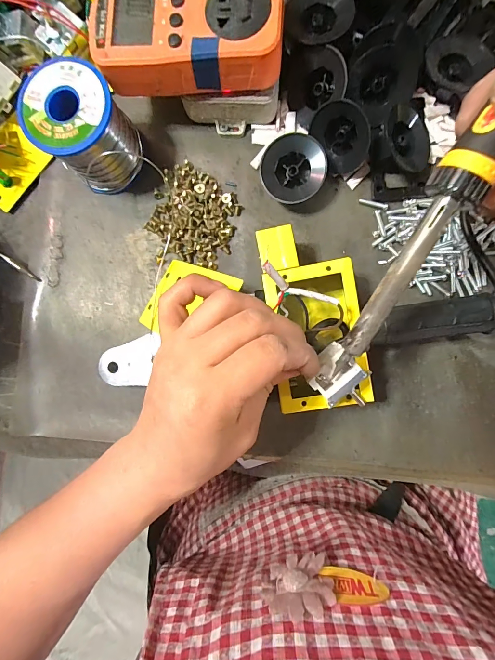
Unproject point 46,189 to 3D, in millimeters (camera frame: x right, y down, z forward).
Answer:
(-175, -122, 281)

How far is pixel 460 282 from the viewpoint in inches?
9.77

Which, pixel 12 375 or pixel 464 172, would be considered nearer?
pixel 464 172

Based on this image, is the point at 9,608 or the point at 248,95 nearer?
the point at 9,608

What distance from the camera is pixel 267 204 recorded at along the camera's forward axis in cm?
26.6

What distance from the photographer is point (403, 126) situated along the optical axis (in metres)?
0.239

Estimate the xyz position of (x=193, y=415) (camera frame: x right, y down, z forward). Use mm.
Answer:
(-24, 39, 145)

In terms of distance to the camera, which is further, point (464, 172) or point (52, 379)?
point (52, 379)

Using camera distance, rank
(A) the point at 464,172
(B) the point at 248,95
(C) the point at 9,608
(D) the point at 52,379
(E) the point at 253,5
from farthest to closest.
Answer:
(D) the point at 52,379, (B) the point at 248,95, (E) the point at 253,5, (C) the point at 9,608, (A) the point at 464,172

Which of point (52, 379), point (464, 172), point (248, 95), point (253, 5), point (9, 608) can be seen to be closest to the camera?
point (464, 172)

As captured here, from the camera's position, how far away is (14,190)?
282 mm

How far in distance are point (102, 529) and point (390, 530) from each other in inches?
7.88

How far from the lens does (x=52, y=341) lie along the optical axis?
0.895ft

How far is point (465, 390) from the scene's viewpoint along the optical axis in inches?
9.70

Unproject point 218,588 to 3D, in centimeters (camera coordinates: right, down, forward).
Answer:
(-1.7, 14.9, 18.6)

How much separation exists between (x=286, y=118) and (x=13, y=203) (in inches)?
9.65

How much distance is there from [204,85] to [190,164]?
5.6 centimetres

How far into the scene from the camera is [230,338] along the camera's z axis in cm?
15.8

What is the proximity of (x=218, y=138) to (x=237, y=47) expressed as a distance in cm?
7.0

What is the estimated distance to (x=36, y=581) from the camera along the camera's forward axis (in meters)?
0.176

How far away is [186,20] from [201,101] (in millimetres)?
47

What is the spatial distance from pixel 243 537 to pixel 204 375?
0.169 meters

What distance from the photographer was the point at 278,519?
248 millimetres
